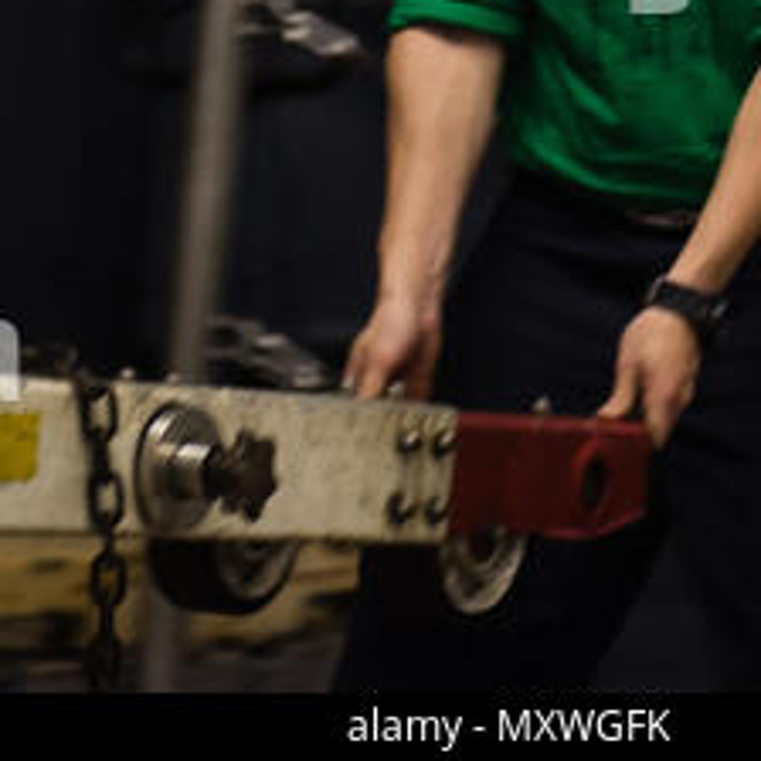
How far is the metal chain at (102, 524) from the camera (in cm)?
496.1
